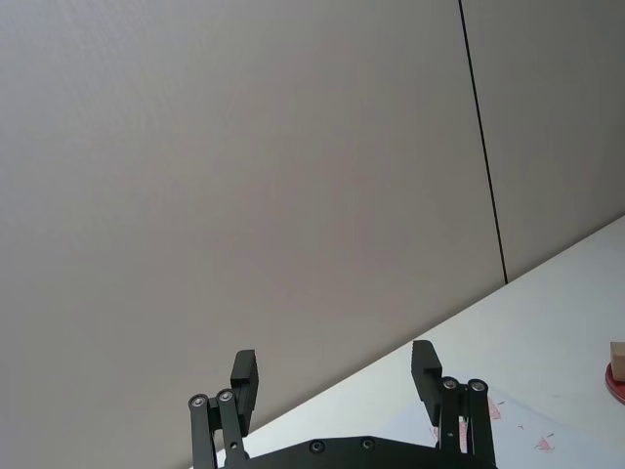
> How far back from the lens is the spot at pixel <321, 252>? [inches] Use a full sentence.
The estimated depth of the spot at pixel <321, 252> from the camera is 17.5 in.
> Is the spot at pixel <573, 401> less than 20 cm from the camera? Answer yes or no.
no
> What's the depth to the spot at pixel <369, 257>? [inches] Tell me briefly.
The depth of the spot at pixel <369, 257> is 18.6 in.
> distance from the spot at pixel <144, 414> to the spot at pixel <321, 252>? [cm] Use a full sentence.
In the real scene, the spot at pixel <144, 414> and the spot at pixel <321, 252> are separated by 25.2 cm, point to point.
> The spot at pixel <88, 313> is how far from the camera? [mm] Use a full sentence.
The spot at pixel <88, 313> is at a depth of 355 mm.
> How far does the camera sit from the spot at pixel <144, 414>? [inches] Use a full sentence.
The spot at pixel <144, 414> has a depth from the camera of 15.3 in.
